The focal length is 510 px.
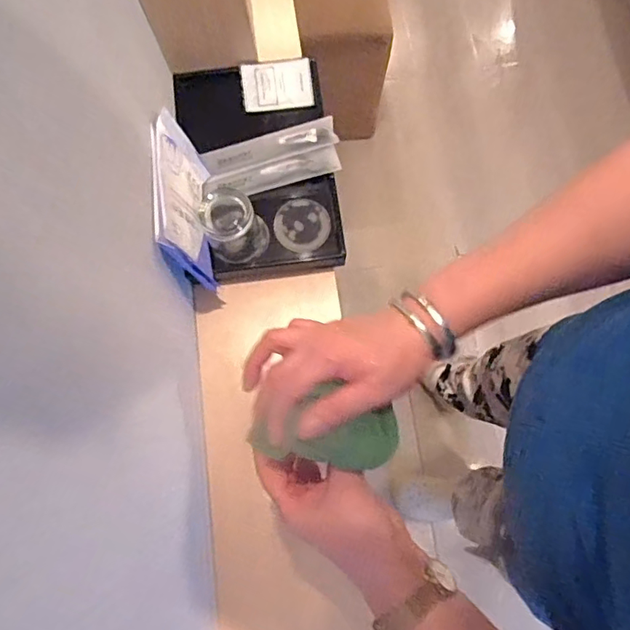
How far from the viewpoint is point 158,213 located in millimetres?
542

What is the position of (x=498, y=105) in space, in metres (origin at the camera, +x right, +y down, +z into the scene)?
(0.512, -0.583, 1.422)

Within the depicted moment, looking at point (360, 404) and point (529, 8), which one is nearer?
point (360, 404)

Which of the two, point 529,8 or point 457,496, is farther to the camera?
point 529,8

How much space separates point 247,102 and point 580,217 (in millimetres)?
524

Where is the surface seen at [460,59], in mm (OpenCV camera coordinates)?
(411, -720, 1437)

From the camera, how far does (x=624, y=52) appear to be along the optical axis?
1259 millimetres

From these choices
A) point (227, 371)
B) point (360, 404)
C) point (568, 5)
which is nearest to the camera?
point (360, 404)

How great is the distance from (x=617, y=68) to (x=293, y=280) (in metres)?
1.148

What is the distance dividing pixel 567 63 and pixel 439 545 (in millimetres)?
1269

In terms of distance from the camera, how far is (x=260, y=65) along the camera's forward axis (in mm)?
718

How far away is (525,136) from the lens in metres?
1.423

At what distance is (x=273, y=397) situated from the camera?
366mm

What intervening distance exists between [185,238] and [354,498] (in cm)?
35.9

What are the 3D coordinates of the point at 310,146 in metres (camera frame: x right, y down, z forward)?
(-0.005, -0.230, 0.697)

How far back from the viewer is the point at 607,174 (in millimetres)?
339

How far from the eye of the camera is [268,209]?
69.3 cm

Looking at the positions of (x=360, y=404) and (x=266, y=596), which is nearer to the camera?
(x=360, y=404)

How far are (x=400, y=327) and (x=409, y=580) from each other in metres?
0.168

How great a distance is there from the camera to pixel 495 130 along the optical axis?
1.435 meters

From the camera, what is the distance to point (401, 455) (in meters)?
1.152

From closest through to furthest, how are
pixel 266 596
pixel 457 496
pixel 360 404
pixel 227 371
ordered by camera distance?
1. pixel 360 404
2. pixel 266 596
3. pixel 227 371
4. pixel 457 496

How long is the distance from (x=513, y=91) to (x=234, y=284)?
114.2cm
